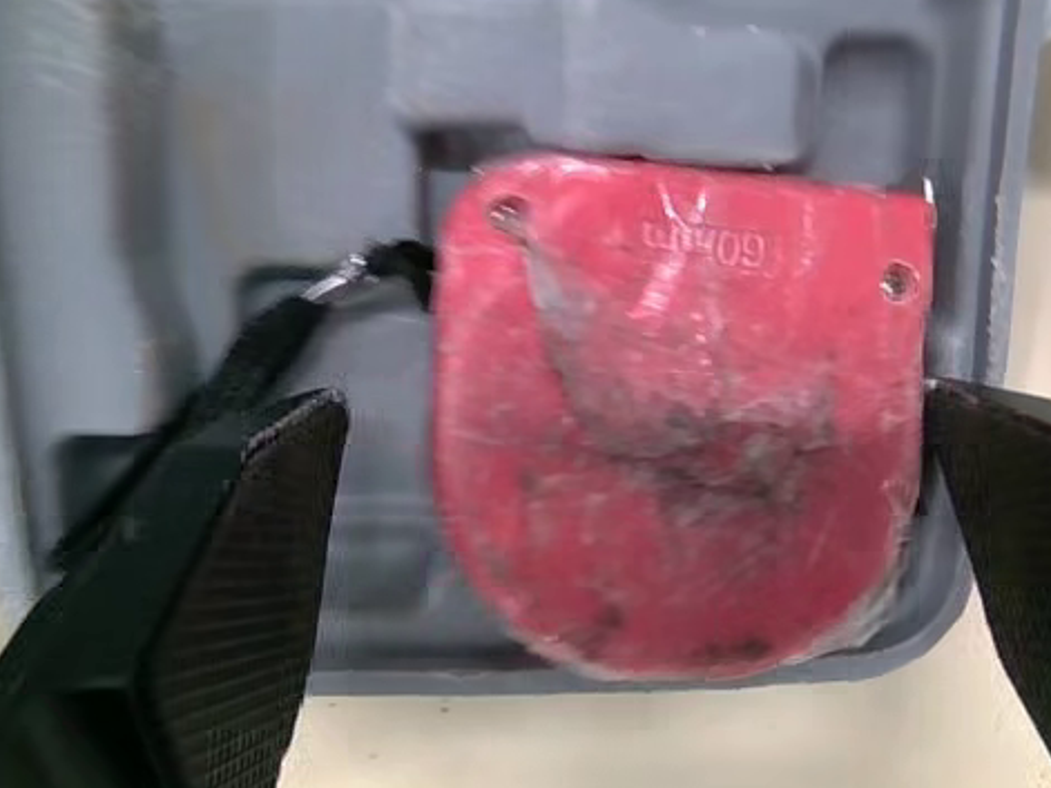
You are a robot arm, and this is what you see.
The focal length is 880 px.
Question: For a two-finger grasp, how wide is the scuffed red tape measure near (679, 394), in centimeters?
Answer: 5.1 centimeters.

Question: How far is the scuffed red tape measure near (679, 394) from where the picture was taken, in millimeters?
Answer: 91 millimeters.

